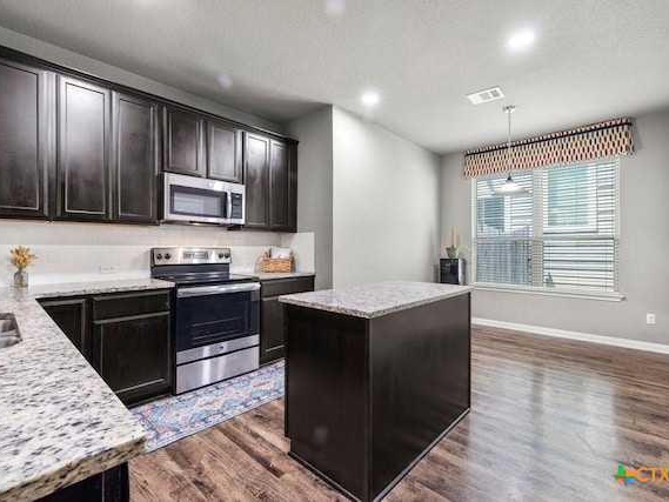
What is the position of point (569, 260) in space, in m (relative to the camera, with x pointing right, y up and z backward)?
(3.13, -0.13, -4.62)

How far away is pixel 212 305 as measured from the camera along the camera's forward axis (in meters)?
3.12

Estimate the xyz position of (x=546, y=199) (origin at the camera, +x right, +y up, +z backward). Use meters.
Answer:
(2.92, 0.71, -4.79)

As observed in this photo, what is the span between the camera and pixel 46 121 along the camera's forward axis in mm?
2584

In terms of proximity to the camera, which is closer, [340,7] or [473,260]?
[340,7]

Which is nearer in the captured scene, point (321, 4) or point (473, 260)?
point (321, 4)

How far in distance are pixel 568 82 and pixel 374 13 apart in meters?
2.09

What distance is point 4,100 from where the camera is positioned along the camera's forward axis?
7.96ft

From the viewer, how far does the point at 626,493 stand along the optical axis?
1715 mm

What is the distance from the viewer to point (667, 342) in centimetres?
389

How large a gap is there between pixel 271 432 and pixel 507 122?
4222 millimetres

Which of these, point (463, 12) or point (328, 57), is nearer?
point (463, 12)

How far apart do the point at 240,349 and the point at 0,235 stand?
78.4 inches

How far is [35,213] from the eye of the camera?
2.56 meters

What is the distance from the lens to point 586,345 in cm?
423

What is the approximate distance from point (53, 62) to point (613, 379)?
17.2 feet

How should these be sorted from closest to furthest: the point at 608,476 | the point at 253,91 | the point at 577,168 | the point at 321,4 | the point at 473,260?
the point at 608,476, the point at 321,4, the point at 253,91, the point at 577,168, the point at 473,260

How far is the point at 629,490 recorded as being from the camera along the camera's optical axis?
1.73 metres

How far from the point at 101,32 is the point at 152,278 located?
77.7 inches

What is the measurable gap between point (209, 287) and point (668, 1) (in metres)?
3.80

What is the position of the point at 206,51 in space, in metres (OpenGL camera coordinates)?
(-1.02, 1.60, -2.88)

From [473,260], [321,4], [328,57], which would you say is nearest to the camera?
[321,4]

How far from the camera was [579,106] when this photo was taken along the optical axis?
12.3 ft
